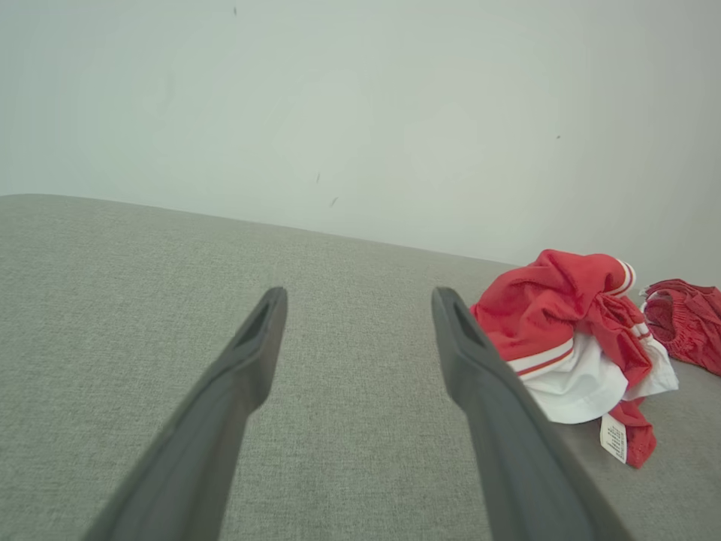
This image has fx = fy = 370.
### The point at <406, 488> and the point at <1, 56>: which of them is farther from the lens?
The point at <1, 56>.

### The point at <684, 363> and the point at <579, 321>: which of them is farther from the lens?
The point at <684, 363>.

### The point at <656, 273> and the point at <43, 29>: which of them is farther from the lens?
The point at <656, 273>.

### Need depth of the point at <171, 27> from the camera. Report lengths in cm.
About 47.2 cm.

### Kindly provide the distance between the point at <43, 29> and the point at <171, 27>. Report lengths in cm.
About 16.2 cm.

